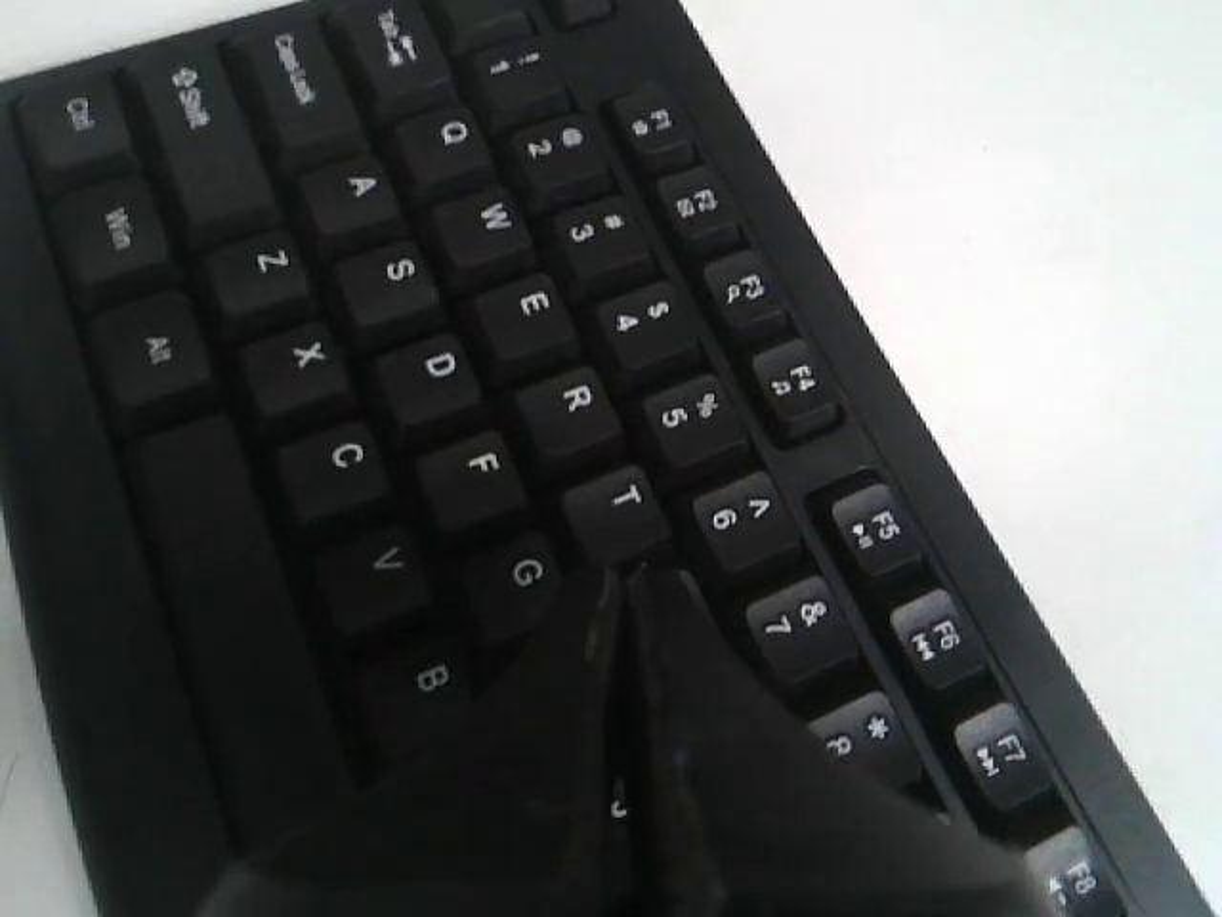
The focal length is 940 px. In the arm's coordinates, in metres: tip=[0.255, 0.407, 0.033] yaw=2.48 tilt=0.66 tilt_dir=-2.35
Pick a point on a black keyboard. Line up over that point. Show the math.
Black keyboard: pixel (413, 310)
Where the gripper would land: (602, 688)
Error right in the image ≈ -0.033 m
Error up in the image ≈ 0.060 m
Image right, in the arm's axes = (cos(yaw), sin(yaw)) = (cos(2.48), sin(2.48)) = (-0.789, 0.614)
Image up, in the arm's axes = (-sin(yaw), cos(yaw)) = (-0.614, -0.789)
Move = error right × image right + error up × image up = -0.033 × (-0.789, 0.614) + 0.060 × (-0.614, -0.789) = (-0.011, -0.068) m
New position = tip + move = (0.255, 0.407) + (-0.011, -0.068) = (0.244, 0.339) m
Distance to move = √((-0.011)² + (-0.068)²) = 0.069 m
Lined up before the move (within 0.02 m)? 0.069 ≥ 0.02, so no
